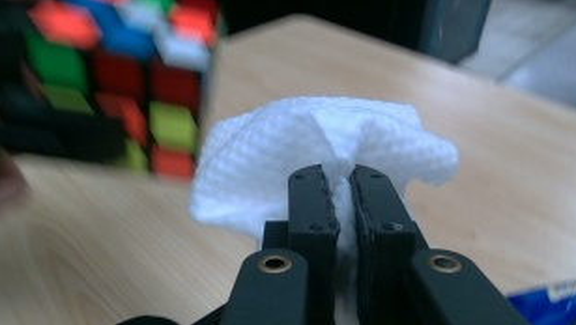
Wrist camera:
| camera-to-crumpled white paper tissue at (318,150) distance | 11.0 centimeters |
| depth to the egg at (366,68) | Not in this picture |
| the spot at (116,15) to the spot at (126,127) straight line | 4.0 centimeters |
